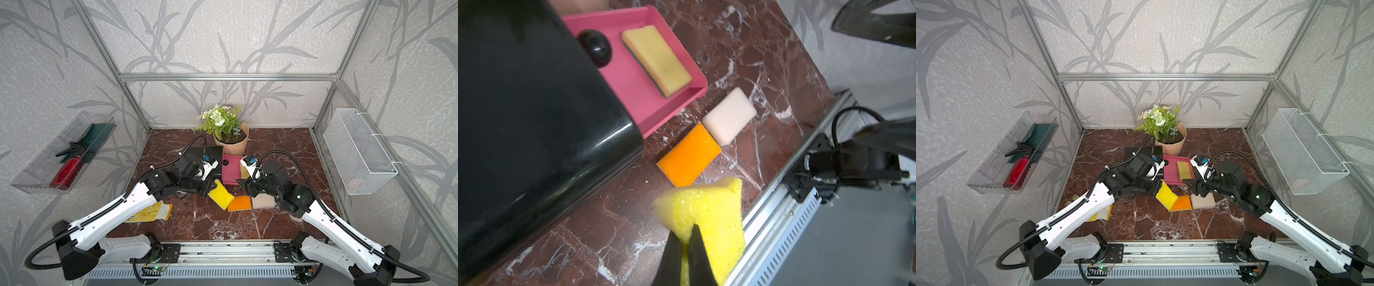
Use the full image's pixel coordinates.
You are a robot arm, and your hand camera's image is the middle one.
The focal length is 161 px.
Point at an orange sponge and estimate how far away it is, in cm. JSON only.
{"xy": [690, 154], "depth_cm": 30.2}
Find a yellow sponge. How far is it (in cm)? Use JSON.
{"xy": [708, 205], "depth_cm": 10.1}
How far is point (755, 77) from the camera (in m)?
0.410
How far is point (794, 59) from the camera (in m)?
0.468
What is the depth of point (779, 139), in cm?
40.3
